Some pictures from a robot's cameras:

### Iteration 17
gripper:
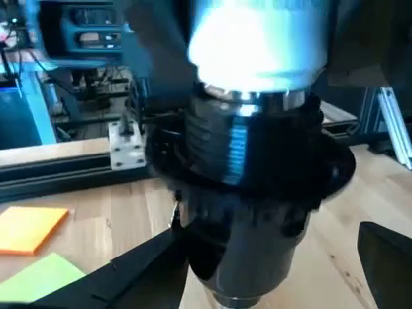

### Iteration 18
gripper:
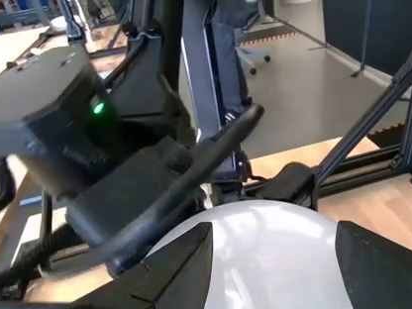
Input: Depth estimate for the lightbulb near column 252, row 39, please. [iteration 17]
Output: Roughly 2.7 inches.
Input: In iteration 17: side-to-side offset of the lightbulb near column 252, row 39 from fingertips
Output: Left: 0.4 inches.
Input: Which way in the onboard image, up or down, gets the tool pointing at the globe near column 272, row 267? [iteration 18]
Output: Down.
